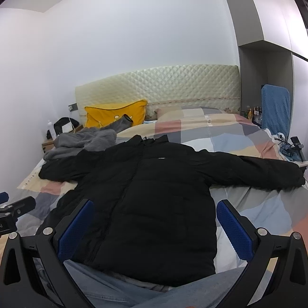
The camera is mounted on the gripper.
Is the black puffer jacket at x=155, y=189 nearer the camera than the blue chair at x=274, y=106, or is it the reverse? the black puffer jacket
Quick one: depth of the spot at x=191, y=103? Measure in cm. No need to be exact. 129cm
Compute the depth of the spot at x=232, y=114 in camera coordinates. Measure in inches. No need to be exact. 40in
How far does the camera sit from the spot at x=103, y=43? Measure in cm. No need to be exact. 112cm
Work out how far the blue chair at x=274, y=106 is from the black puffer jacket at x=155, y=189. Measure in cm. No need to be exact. 114cm
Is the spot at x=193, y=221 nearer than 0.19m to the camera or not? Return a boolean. false
